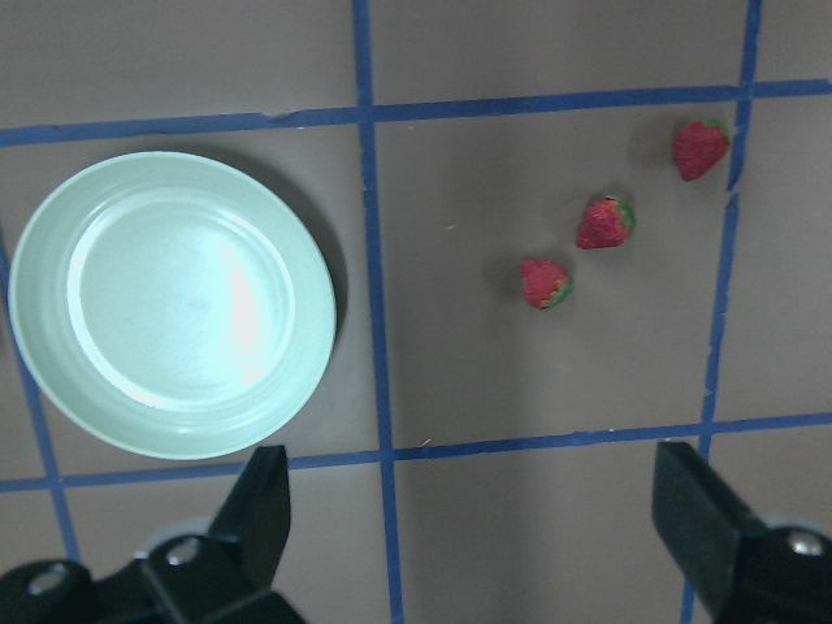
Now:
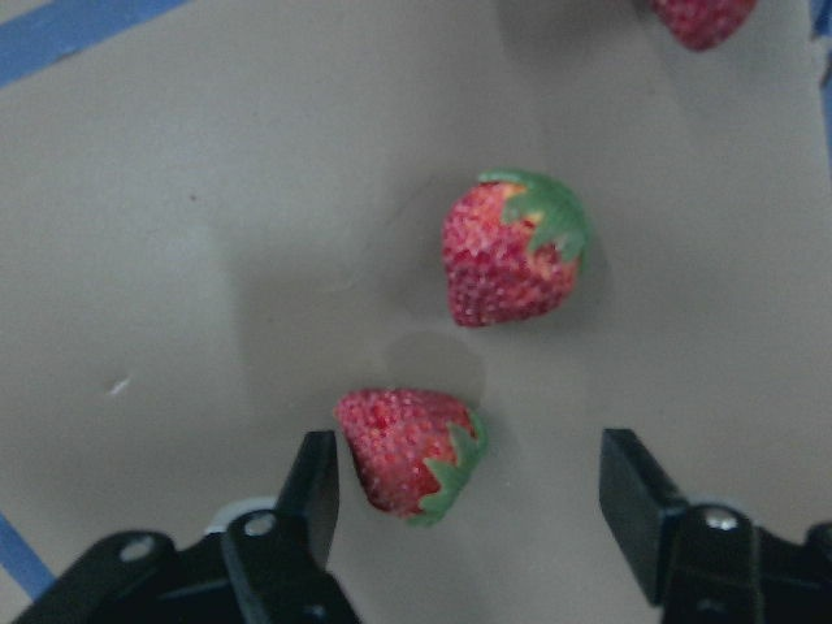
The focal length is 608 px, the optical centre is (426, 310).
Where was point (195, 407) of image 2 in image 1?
[471, 244]
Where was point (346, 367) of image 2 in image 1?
[529, 249]
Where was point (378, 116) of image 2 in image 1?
[578, 166]
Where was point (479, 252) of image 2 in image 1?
[600, 218]
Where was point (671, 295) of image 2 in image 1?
[652, 266]
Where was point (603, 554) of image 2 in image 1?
[591, 371]
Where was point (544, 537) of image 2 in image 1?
[570, 353]
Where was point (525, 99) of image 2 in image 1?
[626, 177]
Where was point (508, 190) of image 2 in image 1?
[615, 202]
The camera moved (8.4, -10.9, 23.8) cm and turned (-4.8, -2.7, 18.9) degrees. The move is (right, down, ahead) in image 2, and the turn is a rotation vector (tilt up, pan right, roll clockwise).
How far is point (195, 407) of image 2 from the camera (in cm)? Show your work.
Match in image 1: (471, 244)
Lens distortion: small
Without the rotation = (471, 244) rotated by (4.8, 2.7, -18.9) degrees = (468, 176)
Disparity in x = 468 - 195 = 273 px
Pixels from centre = 468 - 426 = 42 px
Depth = (focal length · move right - pixels from centre · move ahead) / disparity = (608 · 8.4 - 42 · 23.8) / 273 = (5107.2 - 999.6) / 273 = 4107.6 / 273 = 15.0 cm
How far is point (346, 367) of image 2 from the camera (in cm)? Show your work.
Match in image 1: (529, 249)
Lens distortion: small
Without the rotation = (529, 249) rotated by (4.8, 2.7, -18.9) degrees = (525, 161)
Disparity in y = 161 - 367 = -206 px
Pixels from centre = 161 - 310 = -149 px
Depth = (focal length · move down - pixels from centre · move ahead) / disparity = (608 · (-10.9) - (-149) · 23.8) / (-206) = (-6627.2 - (-3546.2)) / (-206) = -3081 / (-206) = 15.0 cm
